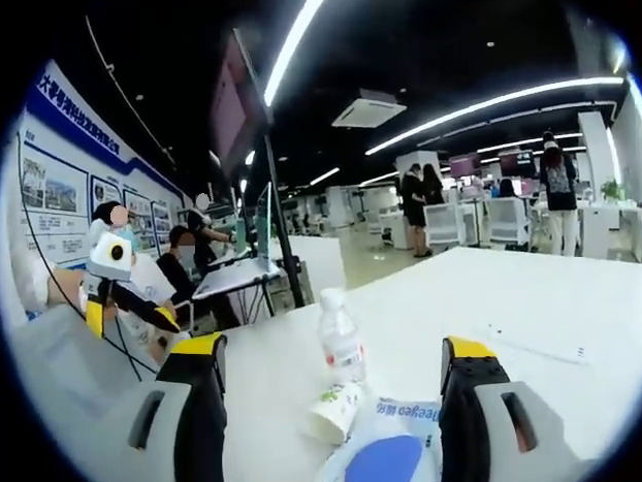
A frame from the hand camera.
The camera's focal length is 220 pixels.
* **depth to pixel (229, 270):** 78.9 cm.
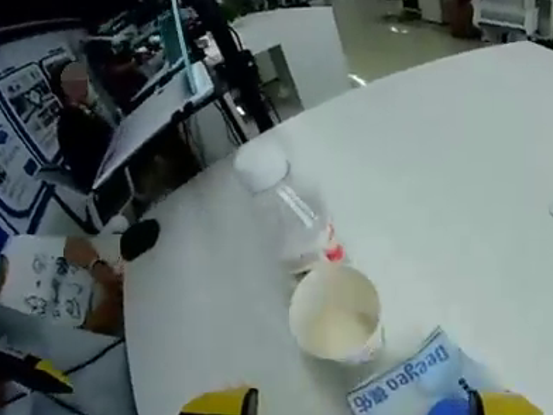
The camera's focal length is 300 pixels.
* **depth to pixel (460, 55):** 56.9 cm.
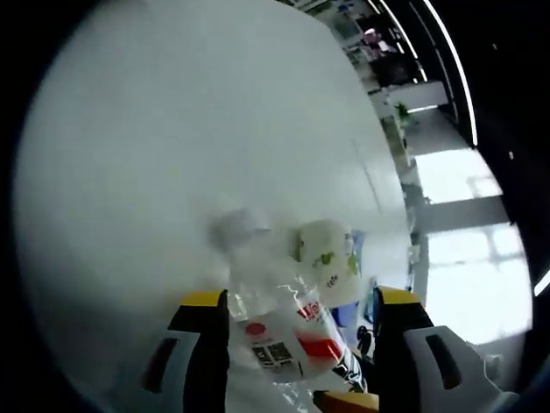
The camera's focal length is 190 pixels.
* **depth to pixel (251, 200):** 16.5 cm.
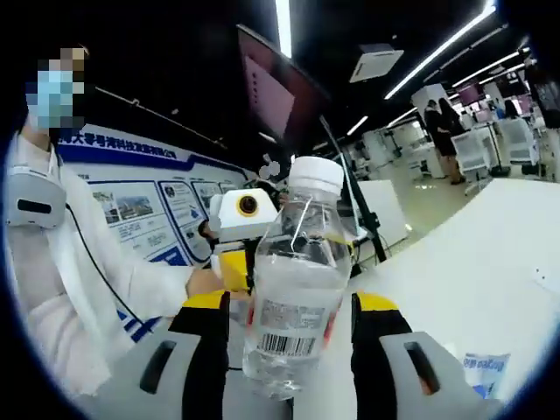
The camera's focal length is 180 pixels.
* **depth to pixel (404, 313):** 32.3 cm.
